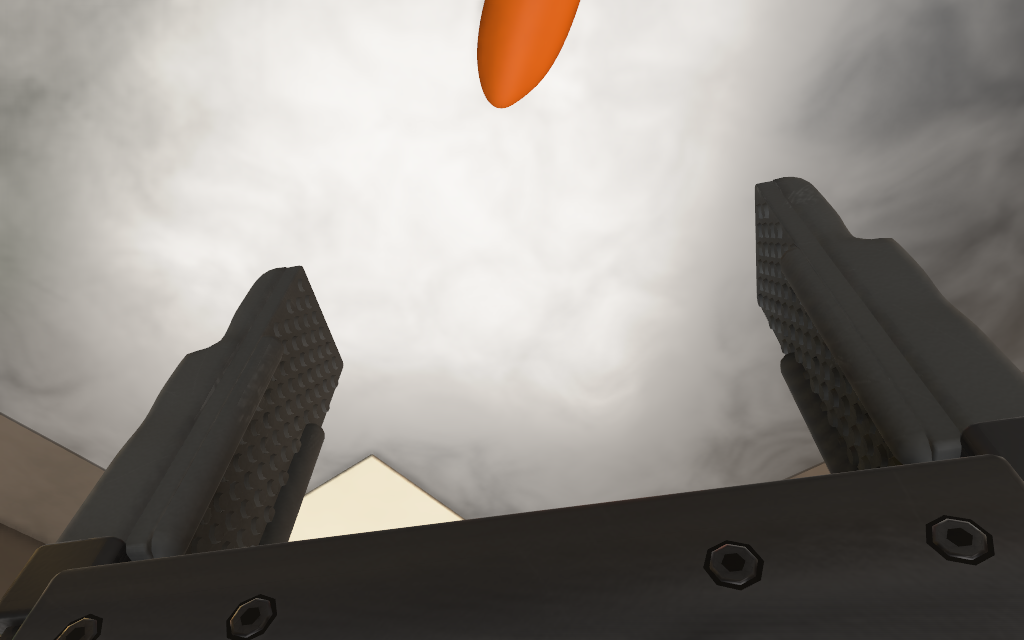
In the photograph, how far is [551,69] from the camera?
291mm

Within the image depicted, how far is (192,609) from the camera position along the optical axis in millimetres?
66

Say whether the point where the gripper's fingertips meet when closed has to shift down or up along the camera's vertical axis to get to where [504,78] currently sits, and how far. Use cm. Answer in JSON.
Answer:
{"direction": "up", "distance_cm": 8.6}

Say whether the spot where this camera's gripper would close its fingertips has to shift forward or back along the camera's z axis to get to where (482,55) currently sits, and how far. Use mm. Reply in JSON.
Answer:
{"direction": "forward", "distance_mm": 124}

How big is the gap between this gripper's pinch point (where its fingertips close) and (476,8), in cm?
16.8

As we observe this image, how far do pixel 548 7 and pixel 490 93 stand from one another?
0.136 ft

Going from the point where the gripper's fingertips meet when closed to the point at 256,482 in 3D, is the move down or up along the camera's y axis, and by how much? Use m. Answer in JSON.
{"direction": "down", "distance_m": 0.036}

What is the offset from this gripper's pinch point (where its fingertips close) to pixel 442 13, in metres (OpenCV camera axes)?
(-0.032, -0.112, 0.123)

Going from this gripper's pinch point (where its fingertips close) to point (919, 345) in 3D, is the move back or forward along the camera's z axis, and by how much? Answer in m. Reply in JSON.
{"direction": "back", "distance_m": 0.064}

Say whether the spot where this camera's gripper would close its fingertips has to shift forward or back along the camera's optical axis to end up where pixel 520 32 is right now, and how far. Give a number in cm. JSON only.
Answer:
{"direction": "forward", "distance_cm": 10.8}

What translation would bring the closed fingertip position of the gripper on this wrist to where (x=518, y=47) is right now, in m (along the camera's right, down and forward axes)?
(-0.002, -0.094, 0.111)

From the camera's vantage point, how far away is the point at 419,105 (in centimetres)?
29.9

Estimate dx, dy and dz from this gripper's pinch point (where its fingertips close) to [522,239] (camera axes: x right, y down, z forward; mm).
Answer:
(1, -31, 189)

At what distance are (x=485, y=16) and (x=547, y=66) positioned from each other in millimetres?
30

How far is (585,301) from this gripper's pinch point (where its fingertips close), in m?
0.216

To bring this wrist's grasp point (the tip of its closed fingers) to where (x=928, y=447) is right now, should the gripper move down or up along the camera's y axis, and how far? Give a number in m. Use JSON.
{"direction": "down", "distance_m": 0.023}

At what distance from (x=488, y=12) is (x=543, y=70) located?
30 millimetres

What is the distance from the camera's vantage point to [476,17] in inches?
10.92

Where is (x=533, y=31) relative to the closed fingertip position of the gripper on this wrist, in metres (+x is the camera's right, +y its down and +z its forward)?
(0.004, -0.099, 0.107)

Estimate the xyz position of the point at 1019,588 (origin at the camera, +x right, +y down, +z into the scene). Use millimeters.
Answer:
(38, 20, 52)
